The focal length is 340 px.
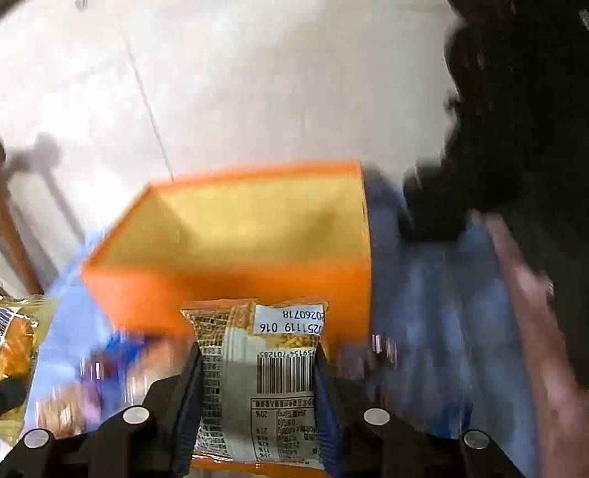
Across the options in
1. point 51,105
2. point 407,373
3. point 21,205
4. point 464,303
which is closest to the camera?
point 407,373

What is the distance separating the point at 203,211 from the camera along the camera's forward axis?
0.540m

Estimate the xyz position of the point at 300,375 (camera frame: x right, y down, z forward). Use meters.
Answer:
(0.002, 0.043, 0.102)

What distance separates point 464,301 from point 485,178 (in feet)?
0.554

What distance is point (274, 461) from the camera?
3.72 inches

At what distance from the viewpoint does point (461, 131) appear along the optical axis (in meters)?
0.382

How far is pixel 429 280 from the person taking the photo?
1.378 feet

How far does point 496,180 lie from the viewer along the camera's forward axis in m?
0.408

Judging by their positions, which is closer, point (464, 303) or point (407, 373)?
point (407, 373)

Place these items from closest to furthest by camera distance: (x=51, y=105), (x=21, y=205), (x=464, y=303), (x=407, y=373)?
(x=407, y=373)
(x=464, y=303)
(x=51, y=105)
(x=21, y=205)

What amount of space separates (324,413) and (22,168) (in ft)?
2.621

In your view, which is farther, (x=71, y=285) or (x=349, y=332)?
(x=71, y=285)

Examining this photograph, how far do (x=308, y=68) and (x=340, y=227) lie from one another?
24.1cm

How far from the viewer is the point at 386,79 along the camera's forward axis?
43.2 cm

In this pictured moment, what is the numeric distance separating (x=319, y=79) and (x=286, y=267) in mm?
290

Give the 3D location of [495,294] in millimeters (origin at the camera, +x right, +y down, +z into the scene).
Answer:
(265, 66, 385)

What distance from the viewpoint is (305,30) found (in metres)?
0.401

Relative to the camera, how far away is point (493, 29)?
0.971ft

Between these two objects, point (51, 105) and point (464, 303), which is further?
point (51, 105)

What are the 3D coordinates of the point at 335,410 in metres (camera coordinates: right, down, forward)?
(0.012, 0.043, 0.079)

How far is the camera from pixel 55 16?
0.371 metres

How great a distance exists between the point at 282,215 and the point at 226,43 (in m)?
0.277

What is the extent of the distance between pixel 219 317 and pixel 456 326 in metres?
0.334
